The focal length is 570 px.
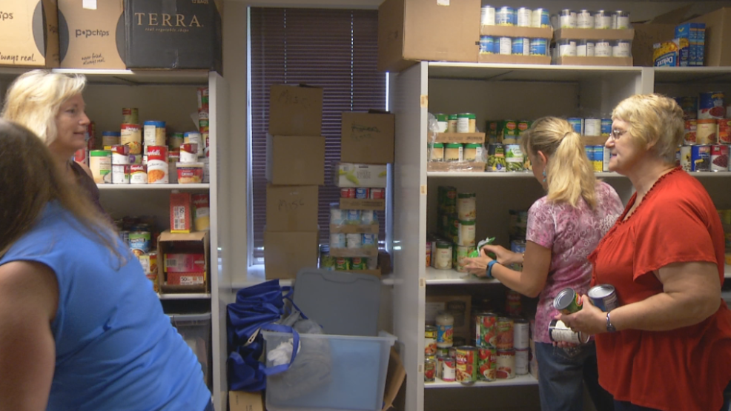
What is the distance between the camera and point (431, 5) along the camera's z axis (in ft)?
7.79

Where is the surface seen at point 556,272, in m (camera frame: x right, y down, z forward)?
(0.73, 0.25, 2.16)

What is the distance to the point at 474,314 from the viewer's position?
2.80m

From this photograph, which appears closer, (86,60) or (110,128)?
(86,60)

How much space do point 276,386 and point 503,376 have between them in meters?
1.08

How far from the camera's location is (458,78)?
304cm

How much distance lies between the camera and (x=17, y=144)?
902 millimetres

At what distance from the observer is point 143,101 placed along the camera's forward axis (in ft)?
9.72

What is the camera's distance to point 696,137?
8.71 ft

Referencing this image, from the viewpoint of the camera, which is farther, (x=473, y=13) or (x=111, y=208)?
(x=111, y=208)

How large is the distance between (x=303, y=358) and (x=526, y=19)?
1840 millimetres

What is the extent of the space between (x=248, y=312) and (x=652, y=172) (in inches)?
75.5

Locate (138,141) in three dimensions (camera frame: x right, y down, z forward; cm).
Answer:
(-104, -29, 258)

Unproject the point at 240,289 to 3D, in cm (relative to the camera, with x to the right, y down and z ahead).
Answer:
(-65, 44, 293)

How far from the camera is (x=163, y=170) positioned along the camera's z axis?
2518 millimetres

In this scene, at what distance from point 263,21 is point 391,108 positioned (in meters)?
0.87

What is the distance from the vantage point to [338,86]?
327cm

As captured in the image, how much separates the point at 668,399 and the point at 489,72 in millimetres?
1734

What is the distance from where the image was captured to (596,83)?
290 centimetres

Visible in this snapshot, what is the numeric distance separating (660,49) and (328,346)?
2093 millimetres
